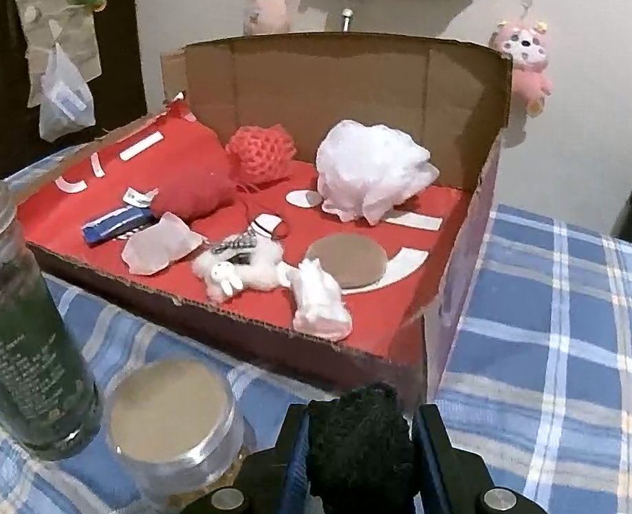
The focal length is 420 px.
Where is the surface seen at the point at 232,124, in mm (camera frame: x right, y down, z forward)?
(-97, -154, 468)

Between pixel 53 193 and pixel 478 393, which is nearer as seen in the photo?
pixel 478 393

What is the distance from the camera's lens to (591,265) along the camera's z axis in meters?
0.285

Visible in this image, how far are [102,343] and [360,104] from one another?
0.997 ft

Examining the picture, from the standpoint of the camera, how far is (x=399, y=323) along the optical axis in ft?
0.775

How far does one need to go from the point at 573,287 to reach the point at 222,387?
257 mm

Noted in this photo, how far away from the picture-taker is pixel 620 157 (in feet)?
3.126

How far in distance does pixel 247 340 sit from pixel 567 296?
0.211m

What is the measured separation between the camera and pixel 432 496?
80mm

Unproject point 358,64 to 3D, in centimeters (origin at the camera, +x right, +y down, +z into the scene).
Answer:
(3.6, -18.2, 36.9)

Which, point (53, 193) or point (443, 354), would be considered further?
point (53, 193)

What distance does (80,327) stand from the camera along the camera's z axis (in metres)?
0.244

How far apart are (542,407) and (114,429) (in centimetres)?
19.1

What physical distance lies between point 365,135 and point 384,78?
0.281ft

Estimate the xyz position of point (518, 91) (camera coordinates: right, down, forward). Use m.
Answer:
(0.507, -0.446, 0.952)

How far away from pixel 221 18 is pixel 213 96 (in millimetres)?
1112

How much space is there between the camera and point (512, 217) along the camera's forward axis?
1.142ft

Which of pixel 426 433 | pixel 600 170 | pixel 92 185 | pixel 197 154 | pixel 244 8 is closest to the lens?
pixel 426 433

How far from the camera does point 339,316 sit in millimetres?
220

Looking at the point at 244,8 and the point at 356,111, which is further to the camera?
the point at 244,8

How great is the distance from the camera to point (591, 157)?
1.003 meters

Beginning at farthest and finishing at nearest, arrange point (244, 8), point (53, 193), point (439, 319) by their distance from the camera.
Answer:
point (244, 8)
point (53, 193)
point (439, 319)

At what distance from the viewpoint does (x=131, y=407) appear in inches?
4.23
